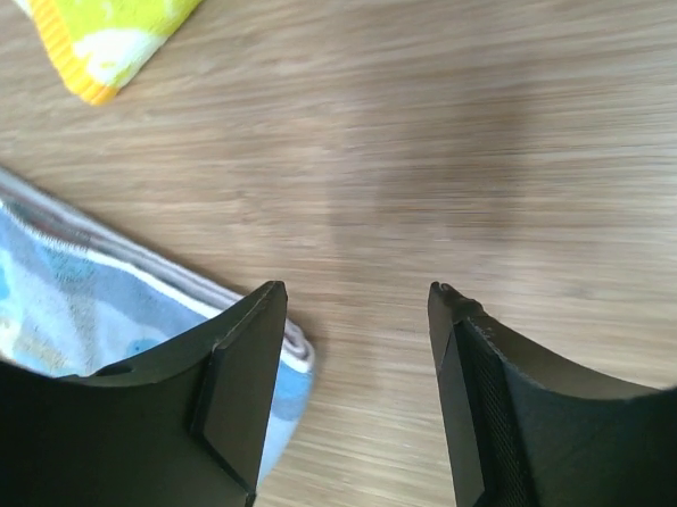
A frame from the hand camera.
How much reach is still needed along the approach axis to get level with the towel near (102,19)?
9.2 centimetres
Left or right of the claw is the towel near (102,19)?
left
